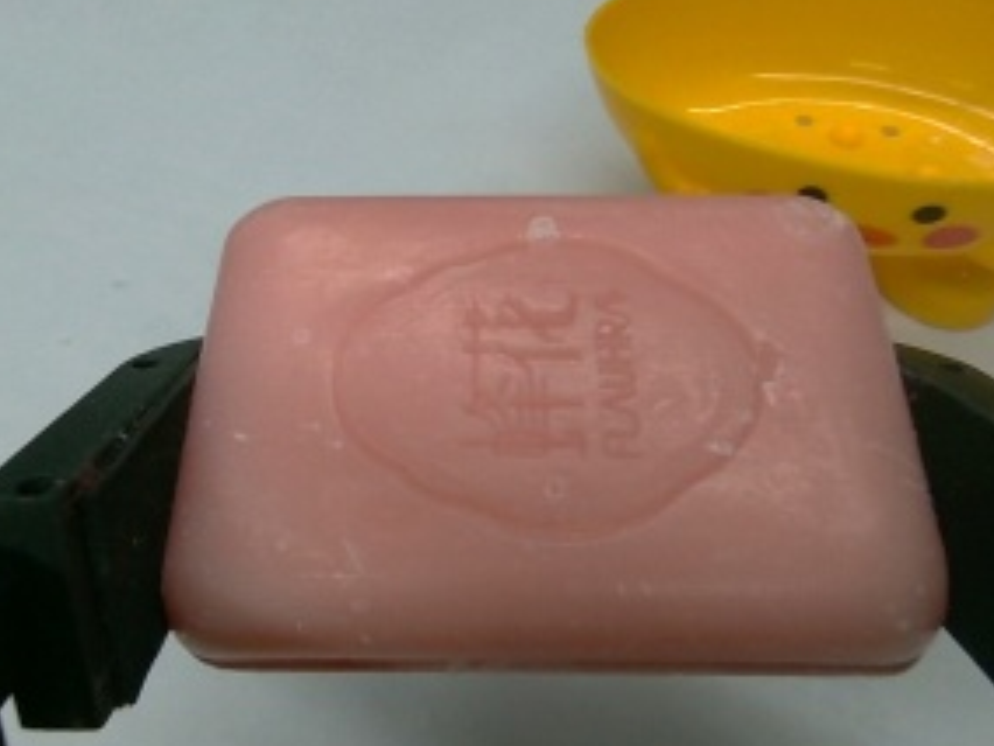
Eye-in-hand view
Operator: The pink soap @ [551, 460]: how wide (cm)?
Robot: ~4.8 cm
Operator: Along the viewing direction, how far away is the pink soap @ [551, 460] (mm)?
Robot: ~72 mm
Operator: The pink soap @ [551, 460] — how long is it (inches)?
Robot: ~2.8 in
